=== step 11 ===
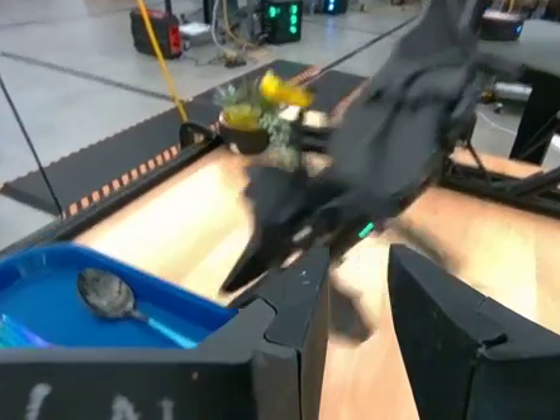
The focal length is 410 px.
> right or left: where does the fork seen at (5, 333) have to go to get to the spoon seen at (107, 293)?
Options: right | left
right
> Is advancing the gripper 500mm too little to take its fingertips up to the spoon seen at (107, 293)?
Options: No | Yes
No
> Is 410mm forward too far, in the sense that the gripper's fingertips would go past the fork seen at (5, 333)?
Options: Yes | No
Yes
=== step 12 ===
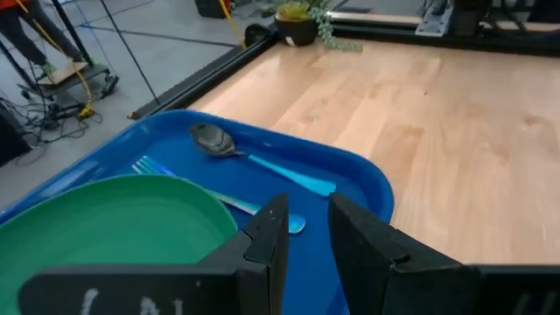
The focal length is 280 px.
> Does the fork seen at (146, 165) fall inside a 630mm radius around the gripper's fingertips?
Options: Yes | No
Yes
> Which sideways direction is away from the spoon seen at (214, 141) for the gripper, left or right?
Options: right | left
right
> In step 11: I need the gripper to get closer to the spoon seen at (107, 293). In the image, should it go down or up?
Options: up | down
down
